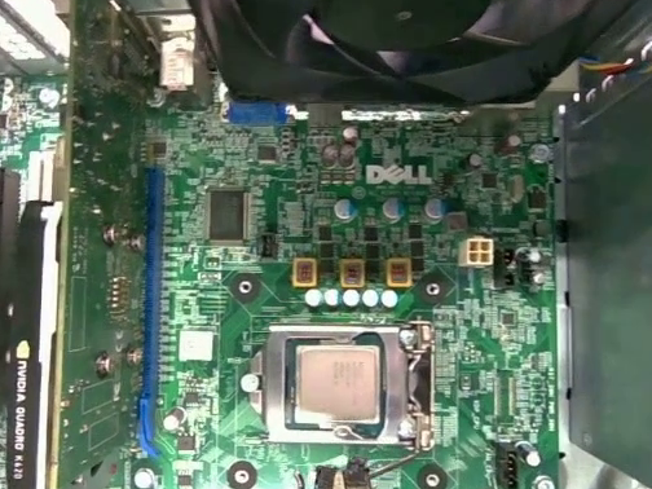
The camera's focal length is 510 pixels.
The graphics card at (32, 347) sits 0.133 m from the camera.
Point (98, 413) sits 0.152 m from the camera.
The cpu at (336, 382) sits 0.196 m from the camera.
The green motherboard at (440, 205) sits 0.203 m from the camera.
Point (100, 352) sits 0.153 m from the camera.
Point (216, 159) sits 0.212 m from the camera.
